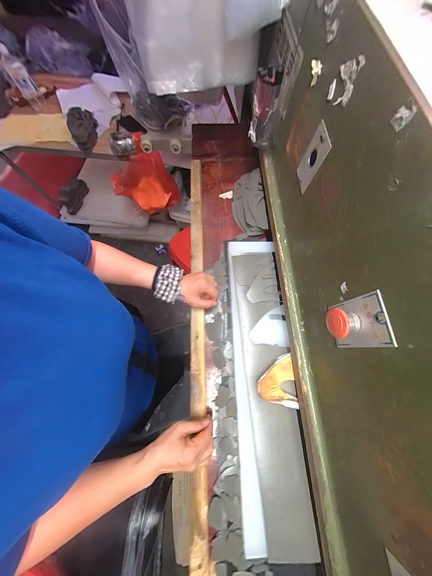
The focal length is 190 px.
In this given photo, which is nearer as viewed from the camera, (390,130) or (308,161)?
(390,130)

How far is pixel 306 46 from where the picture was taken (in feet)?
1.11

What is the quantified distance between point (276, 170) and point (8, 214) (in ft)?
1.74

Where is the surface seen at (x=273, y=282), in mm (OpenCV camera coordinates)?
(141, -14, 458)

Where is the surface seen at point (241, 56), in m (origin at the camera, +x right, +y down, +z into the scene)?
(0.062, -0.556, 0.450)

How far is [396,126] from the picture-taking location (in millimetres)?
183

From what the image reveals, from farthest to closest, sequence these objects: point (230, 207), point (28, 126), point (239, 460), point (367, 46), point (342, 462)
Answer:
point (28, 126), point (230, 207), point (239, 460), point (342, 462), point (367, 46)

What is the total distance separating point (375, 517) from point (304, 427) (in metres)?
0.12

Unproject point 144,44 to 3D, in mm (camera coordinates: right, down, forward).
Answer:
(-145, -496, 381)

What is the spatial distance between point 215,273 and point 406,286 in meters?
0.38

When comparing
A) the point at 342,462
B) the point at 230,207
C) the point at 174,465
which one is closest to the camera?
the point at 342,462

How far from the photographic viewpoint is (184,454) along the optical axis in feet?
1.01

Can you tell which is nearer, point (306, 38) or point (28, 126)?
point (306, 38)

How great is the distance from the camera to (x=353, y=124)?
9.46 inches

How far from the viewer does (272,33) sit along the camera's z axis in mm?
441

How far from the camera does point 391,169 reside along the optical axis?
19.1 cm

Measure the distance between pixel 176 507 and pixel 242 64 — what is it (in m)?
1.82

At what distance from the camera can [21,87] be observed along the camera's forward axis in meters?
0.81

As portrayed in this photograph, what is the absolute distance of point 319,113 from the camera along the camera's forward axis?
0.31 m

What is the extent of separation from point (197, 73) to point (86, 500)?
856 mm

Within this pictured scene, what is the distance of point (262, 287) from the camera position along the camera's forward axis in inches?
17.83

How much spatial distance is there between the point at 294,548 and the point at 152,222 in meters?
1.50

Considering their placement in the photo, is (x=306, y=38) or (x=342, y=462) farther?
(x=306, y=38)
